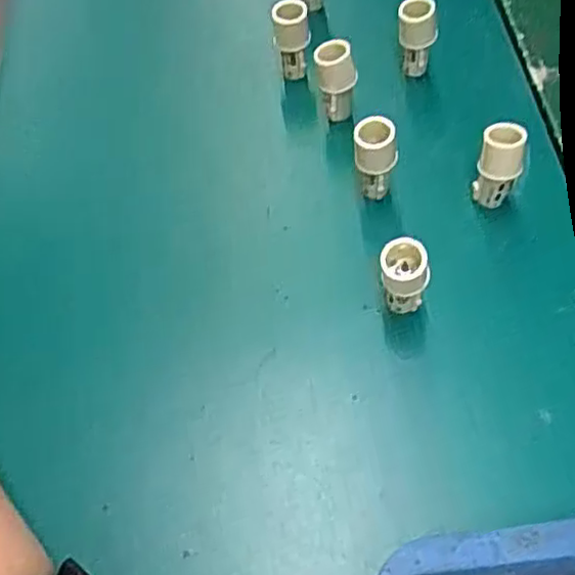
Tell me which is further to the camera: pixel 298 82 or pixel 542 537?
pixel 298 82

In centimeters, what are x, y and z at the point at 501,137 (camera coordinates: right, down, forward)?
(9.7, -6.8, 30.3)

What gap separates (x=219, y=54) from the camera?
47.4cm

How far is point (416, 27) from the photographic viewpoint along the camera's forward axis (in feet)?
1.140

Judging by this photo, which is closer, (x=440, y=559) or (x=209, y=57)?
(x=440, y=559)

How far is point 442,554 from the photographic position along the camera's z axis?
0.228 m

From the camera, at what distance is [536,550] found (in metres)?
0.226

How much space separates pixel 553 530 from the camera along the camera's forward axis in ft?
0.751

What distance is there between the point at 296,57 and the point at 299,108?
3.4cm

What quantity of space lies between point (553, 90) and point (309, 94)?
13.3 centimetres

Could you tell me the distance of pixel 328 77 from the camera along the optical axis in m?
0.339

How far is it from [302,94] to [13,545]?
0.282 metres

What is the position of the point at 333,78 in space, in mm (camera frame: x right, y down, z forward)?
(23, -107, 339)

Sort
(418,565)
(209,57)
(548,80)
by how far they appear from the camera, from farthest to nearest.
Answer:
(209,57) > (548,80) > (418,565)

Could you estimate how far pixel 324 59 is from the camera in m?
0.335

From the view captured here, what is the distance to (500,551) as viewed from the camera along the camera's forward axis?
0.745ft

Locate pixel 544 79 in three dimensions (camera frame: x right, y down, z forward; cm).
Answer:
(14.0, -11.3, 36.4)

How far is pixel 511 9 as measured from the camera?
0.391 meters

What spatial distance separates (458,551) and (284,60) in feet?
0.882

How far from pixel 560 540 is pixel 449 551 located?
0.124 feet

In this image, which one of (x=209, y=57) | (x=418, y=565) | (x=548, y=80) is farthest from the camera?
(x=209, y=57)
